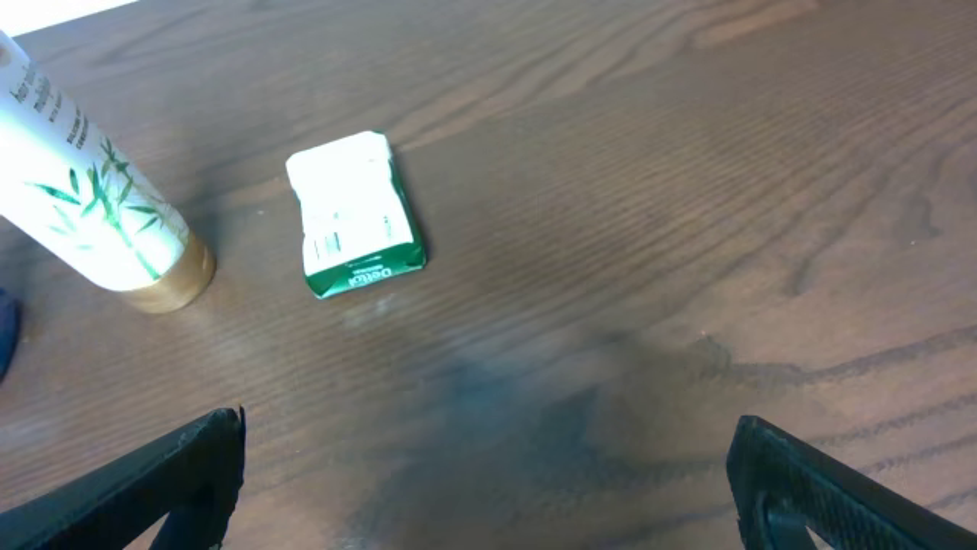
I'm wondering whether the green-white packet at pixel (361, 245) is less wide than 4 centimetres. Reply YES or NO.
NO
